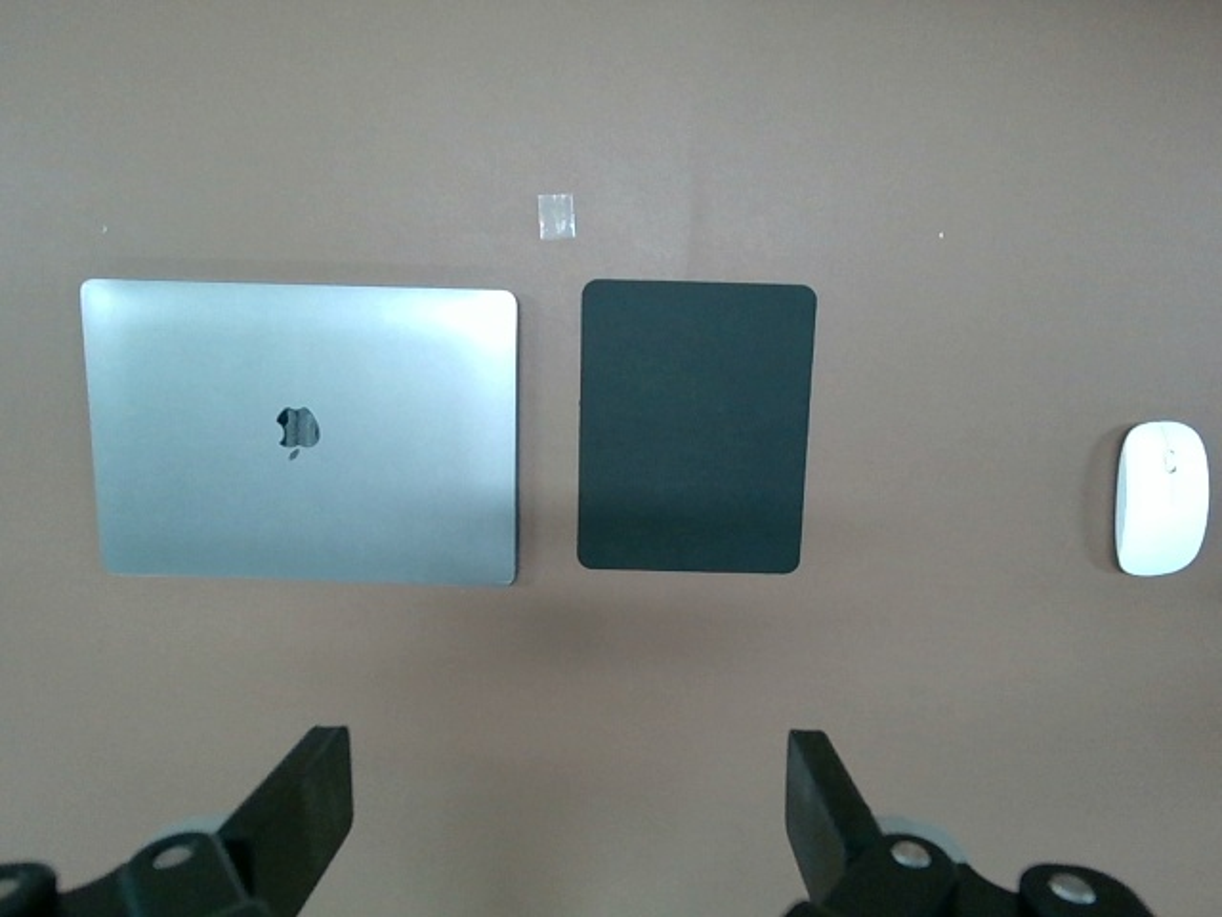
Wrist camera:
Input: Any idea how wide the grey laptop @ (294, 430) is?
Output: Roughly 21.0 centimetres.
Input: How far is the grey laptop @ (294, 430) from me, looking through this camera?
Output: Estimated at 52.3 centimetres.
